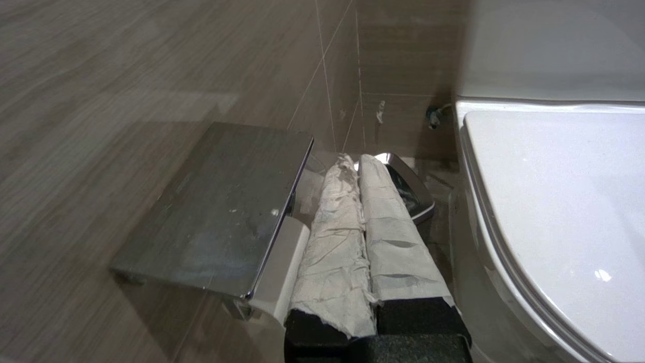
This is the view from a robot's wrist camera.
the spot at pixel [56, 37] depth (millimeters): 180
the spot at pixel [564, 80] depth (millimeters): 670
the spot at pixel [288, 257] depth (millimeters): 325
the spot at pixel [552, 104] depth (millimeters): 701
